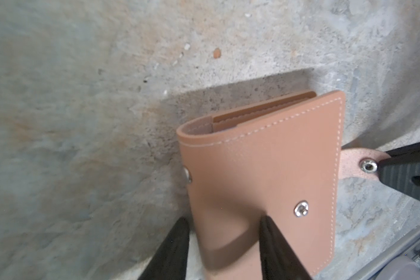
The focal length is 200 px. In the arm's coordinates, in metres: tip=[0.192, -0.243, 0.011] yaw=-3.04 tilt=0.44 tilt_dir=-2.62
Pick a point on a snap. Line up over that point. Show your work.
Snap: at (367, 165)
Where the gripper would land: (221, 229)
Gap right in the image ≈ 0.109 m
Gap up in the image ≈ 0.004 m
Image right, in the arm's axes = (cos(yaw), sin(yaw)) = (cos(-3.04), sin(-3.04)) = (-0.995, -0.101)
Image up, in the arm's axes = (-sin(yaw), cos(yaw)) = (0.101, -0.995)
Move = gap right * image right + gap up * image up = 0.109 * (-0.995, -0.101) + 0.004 * (0.101, -0.995) = (-0.108, -0.015) m
New position = tip + move = (0.192, -0.243) + (-0.108, -0.015) = (0.084, -0.258) m
Length of the move = sqrt((-0.108)^2 + (-0.015)^2) = 0.109 m
Lined up to begin with (within 0.02 m)? 0.109 >= 0.02, so no
